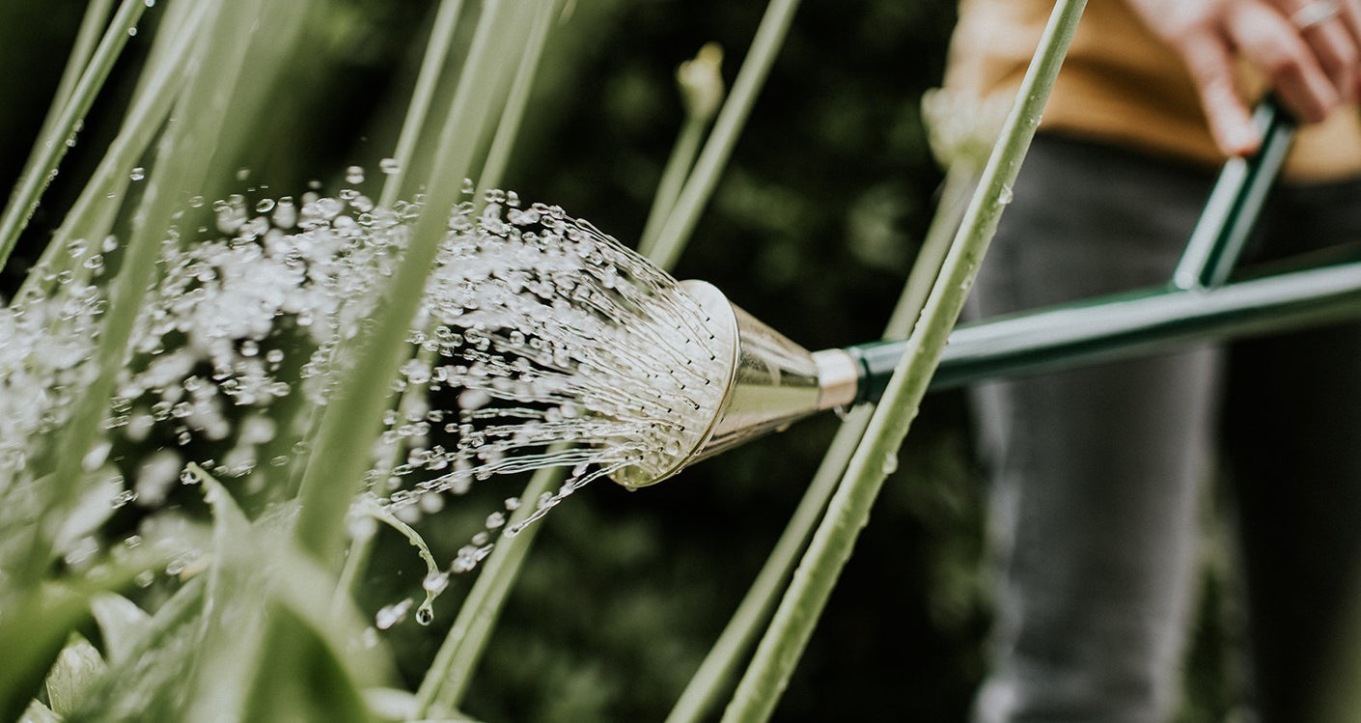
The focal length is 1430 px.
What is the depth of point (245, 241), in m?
0.496
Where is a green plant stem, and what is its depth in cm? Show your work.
Position in the image: (671, 182)
Opposite edges: (644, 255), (697, 118)
Size in the image = √((697 - 644)² + (255 - 118)²) = 147 px
True size ≈ 7.7 cm
Depth = focal length × true size / size in the image = 1430 × 7.7 / 147 = 74.9 cm
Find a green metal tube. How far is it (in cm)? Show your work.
Position in the image: (1235, 205)
Opposite edges: (1191, 288), (1284, 112)
Size in the image = √((1284 - 1191)² + (288 - 112)²) = 199 px
True size ≈ 10.4 cm
Depth = focal length × true size / size in the image = 1430 × 10.4 / 199 = 74.7 cm
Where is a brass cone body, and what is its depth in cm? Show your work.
Position in the image: (749, 387)
Opposite edges: (646, 485), (782, 335)
Size in the image = √((782 - 646)² + (485 - 335)²) = 202 px
True size ≈ 7.9 cm
Depth = focal length × true size / size in the image = 1430 × 7.9 / 202 = 55.9 cm
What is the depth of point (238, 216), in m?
0.478
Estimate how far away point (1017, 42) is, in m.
1.029
